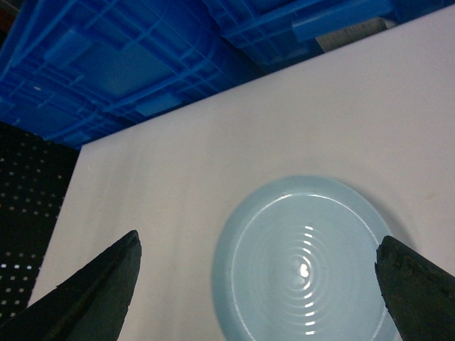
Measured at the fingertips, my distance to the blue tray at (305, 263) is 180 mm.
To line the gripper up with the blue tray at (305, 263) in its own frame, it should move 57 mm right and 130 mm down.
